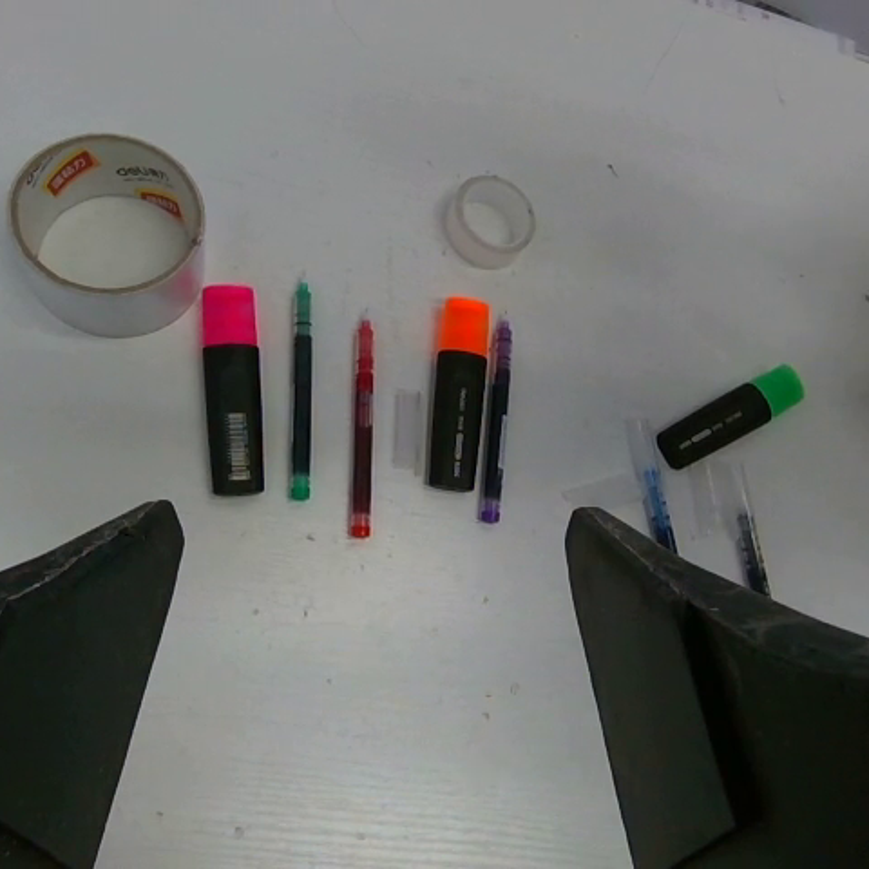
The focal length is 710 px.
does the tool need to go right to center on the beige tape roll at (107, 238)
A) Yes
B) No
Answer: B
Q: lateral offset of the green-capped marker at (730, 417) from the end effector's fingertips.
A) right: 19.9 cm
B) left: 19.9 cm
Answer: A
Tell me the along-axis distance from the gripper's tips to the green-capped marker at (730, 417).
A) 38.7 cm
B) 19.2 cm
Answer: B
Does the TCP fall short of the beige tape roll at (107, 238) after 9.8 cm along its heading?
A) Yes
B) No
Answer: A
